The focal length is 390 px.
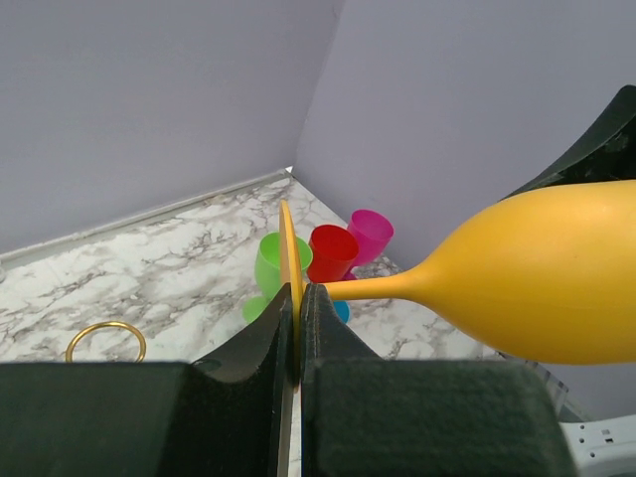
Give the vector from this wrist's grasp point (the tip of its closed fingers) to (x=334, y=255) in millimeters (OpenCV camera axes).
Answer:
(30, 3, 538)

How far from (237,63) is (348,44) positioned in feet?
0.867

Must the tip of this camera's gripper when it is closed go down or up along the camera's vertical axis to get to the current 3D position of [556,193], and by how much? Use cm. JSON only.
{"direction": "up", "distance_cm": 3.9}

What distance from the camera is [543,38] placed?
0.604 m

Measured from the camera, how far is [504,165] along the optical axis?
71.1 centimetres

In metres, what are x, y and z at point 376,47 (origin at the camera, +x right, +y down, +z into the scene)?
(0.113, -0.406, 0.801)

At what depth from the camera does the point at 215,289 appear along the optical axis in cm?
70.5

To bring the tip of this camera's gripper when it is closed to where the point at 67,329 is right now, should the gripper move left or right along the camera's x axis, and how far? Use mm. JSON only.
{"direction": "left", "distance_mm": 370}

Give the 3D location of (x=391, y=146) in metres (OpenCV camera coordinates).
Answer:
(0.153, -0.215, 0.861)

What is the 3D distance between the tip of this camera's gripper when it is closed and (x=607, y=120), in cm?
22.1

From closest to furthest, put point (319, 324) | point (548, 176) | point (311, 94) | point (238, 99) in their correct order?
point (319, 324) < point (548, 176) < point (238, 99) < point (311, 94)

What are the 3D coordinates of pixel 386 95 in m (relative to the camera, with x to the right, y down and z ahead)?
(0.137, -0.314, 0.826)

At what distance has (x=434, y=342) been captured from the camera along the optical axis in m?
0.777

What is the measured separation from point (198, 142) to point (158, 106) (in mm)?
125

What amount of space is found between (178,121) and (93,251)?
27.7 cm

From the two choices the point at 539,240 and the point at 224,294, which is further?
the point at 224,294

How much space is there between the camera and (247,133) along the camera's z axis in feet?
2.853

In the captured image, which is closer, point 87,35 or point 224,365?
point 224,365

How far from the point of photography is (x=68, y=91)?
0.545 m

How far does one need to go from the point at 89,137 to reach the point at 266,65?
1.181 feet

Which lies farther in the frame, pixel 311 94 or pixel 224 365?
pixel 311 94

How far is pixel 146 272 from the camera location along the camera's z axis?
0.684 meters

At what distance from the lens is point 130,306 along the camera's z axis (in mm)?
629

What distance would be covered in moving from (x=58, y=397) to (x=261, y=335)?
0.063 meters

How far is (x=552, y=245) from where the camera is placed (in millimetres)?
140

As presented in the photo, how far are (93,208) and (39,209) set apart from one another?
0.089m

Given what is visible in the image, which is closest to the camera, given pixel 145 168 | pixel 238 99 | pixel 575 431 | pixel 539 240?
pixel 539 240
